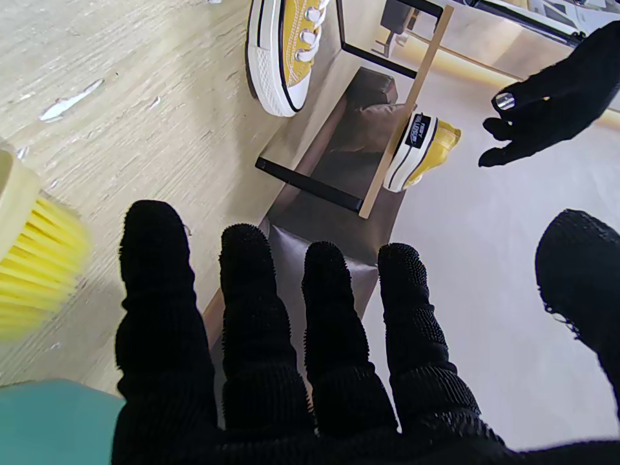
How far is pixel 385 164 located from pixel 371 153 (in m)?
0.266

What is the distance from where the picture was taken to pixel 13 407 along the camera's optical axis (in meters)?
0.204

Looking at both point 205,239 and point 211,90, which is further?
point 205,239

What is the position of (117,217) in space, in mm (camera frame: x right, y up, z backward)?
(-140, 11, -267)

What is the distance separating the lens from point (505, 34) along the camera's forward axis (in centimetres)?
95.4

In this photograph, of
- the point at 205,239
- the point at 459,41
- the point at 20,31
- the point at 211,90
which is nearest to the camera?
the point at 20,31

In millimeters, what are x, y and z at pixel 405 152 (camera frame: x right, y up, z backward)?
(116, 97, -419)

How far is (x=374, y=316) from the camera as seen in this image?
1.832 ft

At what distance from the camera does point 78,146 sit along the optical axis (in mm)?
208

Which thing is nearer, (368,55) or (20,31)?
(20,31)

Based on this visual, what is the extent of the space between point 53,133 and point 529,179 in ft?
2.574

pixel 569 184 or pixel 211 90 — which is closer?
pixel 211 90

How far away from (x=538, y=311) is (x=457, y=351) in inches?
6.44

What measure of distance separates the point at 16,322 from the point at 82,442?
72 mm

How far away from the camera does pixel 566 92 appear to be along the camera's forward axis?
1.031 feet

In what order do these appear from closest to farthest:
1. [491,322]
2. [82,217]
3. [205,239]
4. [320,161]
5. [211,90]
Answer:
1. [82,217]
2. [211,90]
3. [205,239]
4. [491,322]
5. [320,161]

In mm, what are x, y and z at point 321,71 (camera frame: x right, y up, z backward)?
(21, 261, -570)

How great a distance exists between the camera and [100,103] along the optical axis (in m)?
0.211

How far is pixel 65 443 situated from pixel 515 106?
0.429 metres

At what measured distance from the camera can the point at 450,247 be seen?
0.620m

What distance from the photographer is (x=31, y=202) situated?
16.2 centimetres

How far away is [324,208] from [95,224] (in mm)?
438

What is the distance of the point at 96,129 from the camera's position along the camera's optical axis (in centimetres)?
21.6
